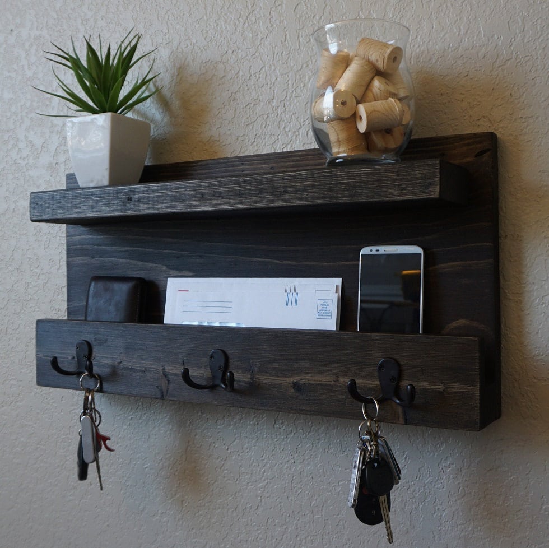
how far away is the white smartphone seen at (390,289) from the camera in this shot 45.7 in from the camera.
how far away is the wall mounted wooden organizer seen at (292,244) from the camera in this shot 48.8 in from the camera.
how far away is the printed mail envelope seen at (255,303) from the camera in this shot 48.8 in from the camera.
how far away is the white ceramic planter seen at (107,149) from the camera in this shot 49.7 in from the camera.
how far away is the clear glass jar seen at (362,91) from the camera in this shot 43.2 in from the camera.
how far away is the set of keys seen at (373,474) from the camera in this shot 42.6 in from the camera.
